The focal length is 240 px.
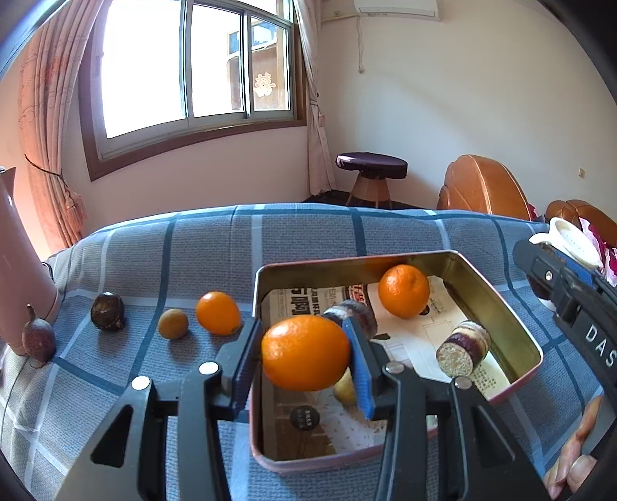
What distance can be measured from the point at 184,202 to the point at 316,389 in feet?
4.245

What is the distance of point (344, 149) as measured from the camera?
221.8cm

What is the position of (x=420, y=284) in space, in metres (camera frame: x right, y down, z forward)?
(0.101, 0.018, 0.182)

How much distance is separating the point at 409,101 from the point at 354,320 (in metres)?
2.410

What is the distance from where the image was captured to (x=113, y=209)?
780 millimetres

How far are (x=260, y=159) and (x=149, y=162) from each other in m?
0.872

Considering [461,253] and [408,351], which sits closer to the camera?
[408,351]

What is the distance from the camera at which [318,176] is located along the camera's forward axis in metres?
2.216

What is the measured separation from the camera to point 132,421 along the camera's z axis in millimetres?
45

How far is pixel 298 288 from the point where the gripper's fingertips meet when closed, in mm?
86

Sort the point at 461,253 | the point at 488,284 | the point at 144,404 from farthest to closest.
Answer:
the point at 461,253
the point at 488,284
the point at 144,404

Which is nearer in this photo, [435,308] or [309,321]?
[309,321]

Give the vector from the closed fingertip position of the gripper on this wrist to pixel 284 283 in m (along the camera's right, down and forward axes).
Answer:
(-0.015, -0.017, 0.080)

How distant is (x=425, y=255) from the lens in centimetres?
20.5

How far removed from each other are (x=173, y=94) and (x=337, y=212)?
1.313 metres

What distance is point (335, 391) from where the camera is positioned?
5.26 inches

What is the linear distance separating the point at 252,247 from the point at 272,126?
5.546ft

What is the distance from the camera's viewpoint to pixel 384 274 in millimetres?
216

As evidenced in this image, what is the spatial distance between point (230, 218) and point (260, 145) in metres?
1.541

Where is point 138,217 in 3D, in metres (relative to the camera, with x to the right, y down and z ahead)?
(-0.779, -0.222, 0.913)

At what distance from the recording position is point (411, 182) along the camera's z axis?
210.7cm

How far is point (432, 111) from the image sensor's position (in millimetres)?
1613

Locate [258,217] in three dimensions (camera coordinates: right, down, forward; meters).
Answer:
(-0.045, -0.049, 0.244)

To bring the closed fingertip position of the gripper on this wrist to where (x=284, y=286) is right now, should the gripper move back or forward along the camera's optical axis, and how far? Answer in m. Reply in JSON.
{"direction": "forward", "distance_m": 0.082}

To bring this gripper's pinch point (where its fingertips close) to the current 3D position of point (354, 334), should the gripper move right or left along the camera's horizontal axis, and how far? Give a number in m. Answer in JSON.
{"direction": "right", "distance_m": 0.024}

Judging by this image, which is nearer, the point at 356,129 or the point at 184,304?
the point at 184,304

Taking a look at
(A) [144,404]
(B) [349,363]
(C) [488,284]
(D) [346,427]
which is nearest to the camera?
(A) [144,404]
